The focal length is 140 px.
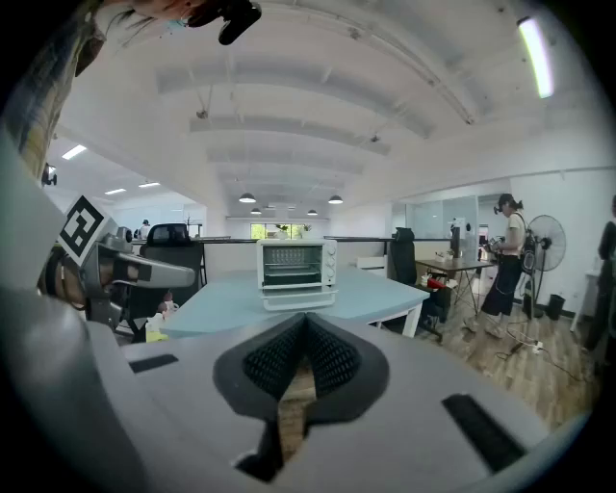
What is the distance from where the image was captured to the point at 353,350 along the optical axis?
0.200ft

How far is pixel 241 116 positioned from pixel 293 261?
345.4 centimetres

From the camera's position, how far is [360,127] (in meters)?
2.818

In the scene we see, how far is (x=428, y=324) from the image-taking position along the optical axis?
1317 millimetres

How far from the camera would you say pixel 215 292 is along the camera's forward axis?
0.658 meters

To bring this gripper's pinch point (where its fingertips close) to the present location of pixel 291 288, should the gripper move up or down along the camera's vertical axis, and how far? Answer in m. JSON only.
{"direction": "down", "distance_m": 0.184}

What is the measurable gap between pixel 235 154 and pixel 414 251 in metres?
4.719

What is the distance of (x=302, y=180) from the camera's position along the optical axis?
507.0 cm

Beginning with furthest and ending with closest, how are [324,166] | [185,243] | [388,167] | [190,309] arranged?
[324,166] → [388,167] → [185,243] → [190,309]

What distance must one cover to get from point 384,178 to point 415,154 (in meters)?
1.183

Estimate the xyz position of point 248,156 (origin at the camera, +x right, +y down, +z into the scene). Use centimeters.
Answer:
(-175.8, -256.2, 368.9)

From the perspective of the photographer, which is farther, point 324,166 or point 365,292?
point 324,166

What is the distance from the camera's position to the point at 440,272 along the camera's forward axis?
131.2 centimetres

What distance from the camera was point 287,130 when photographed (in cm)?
294.2

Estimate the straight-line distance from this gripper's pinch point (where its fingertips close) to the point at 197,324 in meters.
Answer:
0.503

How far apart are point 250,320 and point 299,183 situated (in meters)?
5.361

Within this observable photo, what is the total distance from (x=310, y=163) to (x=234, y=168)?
243.0 centimetres

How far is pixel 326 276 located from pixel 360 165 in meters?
4.894

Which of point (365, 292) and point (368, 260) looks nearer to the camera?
point (365, 292)

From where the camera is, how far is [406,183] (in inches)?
131.72

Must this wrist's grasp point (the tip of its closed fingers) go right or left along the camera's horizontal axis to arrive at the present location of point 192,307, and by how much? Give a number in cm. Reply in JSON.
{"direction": "left", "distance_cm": 48.0}

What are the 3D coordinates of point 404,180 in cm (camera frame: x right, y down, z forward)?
(261.8, -174.5, 337.6)

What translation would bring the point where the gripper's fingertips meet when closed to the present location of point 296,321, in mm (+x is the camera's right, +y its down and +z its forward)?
(-2, 1, -12)

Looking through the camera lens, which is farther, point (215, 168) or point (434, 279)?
point (215, 168)

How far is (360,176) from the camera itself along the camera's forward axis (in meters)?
4.952

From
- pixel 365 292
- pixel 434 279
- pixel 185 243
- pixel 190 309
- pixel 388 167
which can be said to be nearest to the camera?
pixel 190 309

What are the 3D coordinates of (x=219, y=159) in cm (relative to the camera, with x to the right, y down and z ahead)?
(-261.6, -249.3, 351.9)
